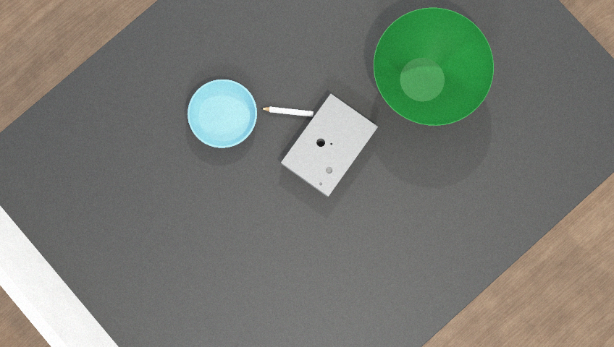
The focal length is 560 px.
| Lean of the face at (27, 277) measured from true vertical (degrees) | 0 |
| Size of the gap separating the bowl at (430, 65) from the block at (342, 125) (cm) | 5.3 |
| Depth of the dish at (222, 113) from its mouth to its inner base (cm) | 2.7 |
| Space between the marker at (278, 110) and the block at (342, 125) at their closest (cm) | 0.5 |
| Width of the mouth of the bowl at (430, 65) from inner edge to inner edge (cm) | 22.1 |
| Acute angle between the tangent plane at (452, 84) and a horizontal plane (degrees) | 50 |
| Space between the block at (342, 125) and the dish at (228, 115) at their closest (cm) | 8.3 |
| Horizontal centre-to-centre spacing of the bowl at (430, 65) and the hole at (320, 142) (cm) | 24.8 |
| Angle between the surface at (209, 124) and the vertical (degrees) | 90 |
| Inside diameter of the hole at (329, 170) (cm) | 1.3 |
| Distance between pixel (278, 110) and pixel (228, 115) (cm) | 10.2 |
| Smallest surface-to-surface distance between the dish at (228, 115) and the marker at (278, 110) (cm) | 1.6 |
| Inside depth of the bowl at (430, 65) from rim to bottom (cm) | 10.3 |
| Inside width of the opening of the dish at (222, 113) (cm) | 13.1 |
